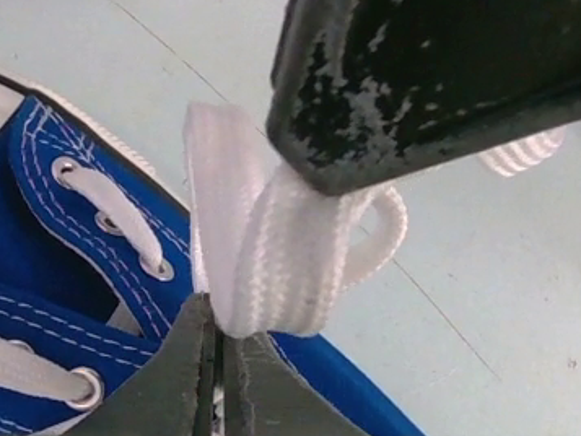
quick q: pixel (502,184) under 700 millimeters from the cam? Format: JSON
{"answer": true}
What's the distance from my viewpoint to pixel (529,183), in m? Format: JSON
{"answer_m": 0.293}
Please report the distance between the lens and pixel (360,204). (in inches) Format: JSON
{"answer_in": 3.2}
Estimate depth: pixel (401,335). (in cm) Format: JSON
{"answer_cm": 24.7}
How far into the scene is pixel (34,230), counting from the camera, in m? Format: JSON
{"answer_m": 0.161}
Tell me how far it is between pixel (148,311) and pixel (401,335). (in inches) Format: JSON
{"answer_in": 4.6}
